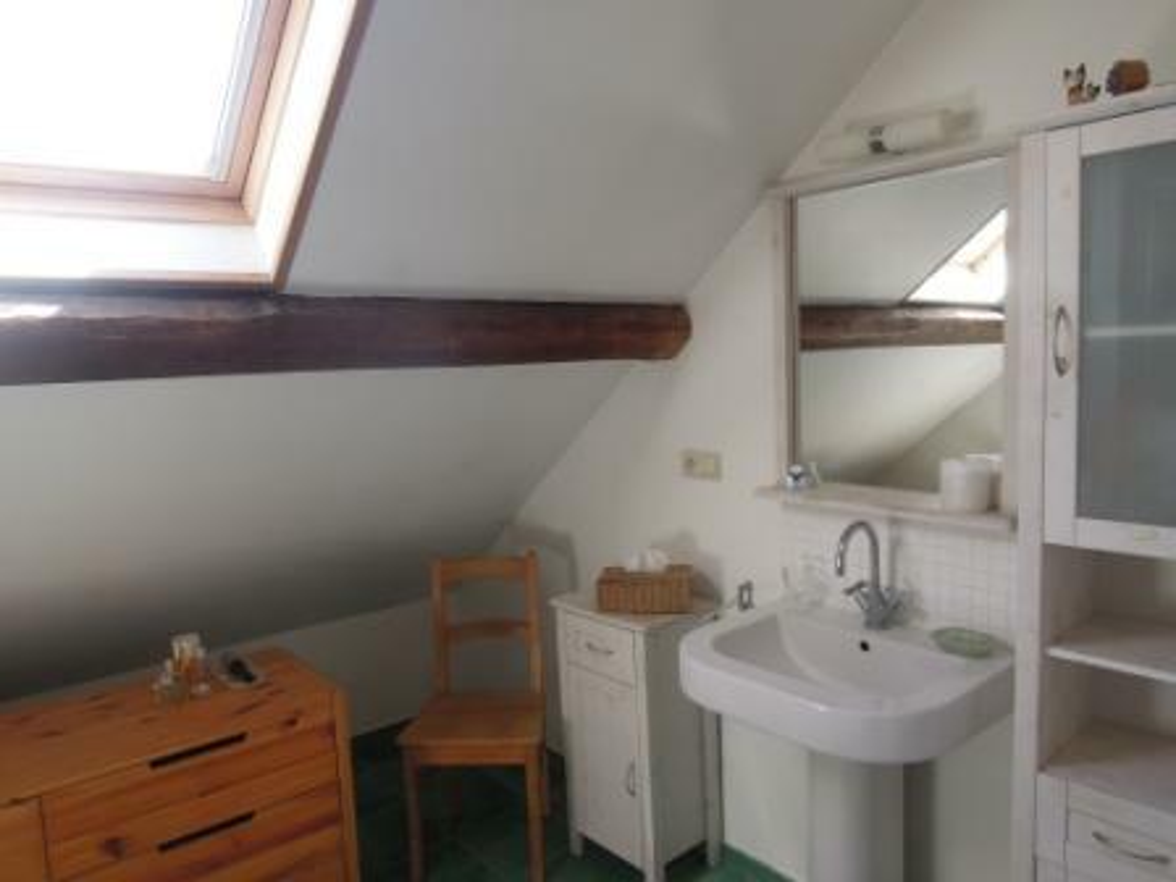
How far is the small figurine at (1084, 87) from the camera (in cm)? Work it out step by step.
Opposite edges: (1078, 64), (1087, 102)
Actual size: about 6.6 cm
Size in the image = sqrt((1087 - 1078)^2 + (102 - 64)^2) = 39 px
Focal length: about 810 px
Depth = focal length * actual size / size in the image = 810 * 6.6 / 39 = 137.1 cm
